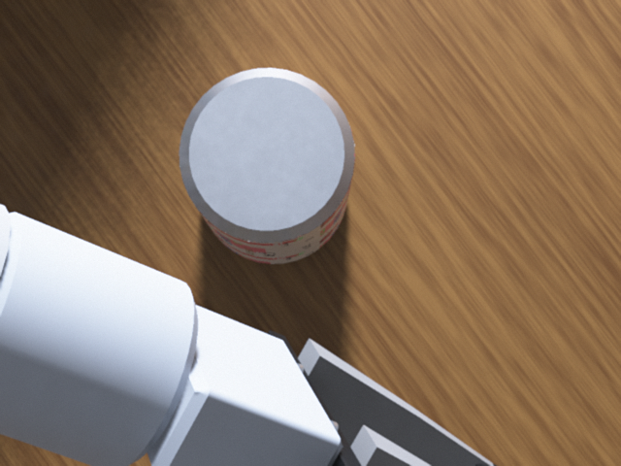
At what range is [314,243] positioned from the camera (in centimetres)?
64.3

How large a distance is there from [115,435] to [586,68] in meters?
0.392

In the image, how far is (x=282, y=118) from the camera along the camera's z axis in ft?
1.888

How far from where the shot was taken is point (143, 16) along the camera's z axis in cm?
70.3

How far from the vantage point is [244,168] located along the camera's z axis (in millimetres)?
574

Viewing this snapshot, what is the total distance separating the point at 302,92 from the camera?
576 millimetres

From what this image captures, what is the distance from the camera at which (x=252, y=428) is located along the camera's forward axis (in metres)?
0.374

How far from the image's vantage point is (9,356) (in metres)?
0.355

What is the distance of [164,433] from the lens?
1.231 feet

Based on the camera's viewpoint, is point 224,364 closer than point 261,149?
Yes

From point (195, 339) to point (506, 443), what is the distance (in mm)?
335

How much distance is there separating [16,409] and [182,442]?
0.040 meters

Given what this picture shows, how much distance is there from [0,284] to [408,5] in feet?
1.261

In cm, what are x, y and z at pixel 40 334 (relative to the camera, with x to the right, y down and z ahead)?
(-6.3, 2.3, 35.7)

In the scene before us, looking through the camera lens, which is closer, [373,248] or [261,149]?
[261,149]

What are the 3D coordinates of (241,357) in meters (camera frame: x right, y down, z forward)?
(-0.018, 0.032, 0.401)

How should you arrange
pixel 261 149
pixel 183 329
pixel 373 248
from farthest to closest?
pixel 373 248 → pixel 261 149 → pixel 183 329

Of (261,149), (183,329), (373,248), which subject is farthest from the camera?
(373,248)

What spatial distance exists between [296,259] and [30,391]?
329 millimetres

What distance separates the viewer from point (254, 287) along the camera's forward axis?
692 millimetres

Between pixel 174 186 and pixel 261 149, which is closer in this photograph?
pixel 261 149

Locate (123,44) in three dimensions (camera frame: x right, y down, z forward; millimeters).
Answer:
(-85, -86, 702)

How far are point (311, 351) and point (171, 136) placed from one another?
0.281m
